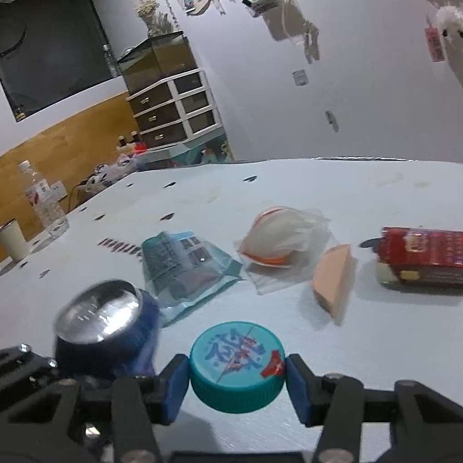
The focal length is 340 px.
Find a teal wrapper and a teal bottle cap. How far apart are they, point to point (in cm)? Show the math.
Teal wrapper: at (183, 265), depth ≈ 35.2 cm
Teal bottle cap: at (237, 372), depth ≈ 12.6 cm
Offset across the image ≈ 7.7 cm
Depth offset = 35.2 - 12.6 = 22.6 cm
Straight-line distance = √(offset across the image² + depth offset²) = √(7.7² + 22.6²) = 23.9 cm
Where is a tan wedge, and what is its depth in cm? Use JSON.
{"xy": [335, 281], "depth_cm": 28.5}
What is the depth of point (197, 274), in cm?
35.7
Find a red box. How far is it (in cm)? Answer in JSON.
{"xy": [430, 256], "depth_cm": 25.0}
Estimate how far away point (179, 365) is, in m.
0.12
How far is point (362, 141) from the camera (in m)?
1.04
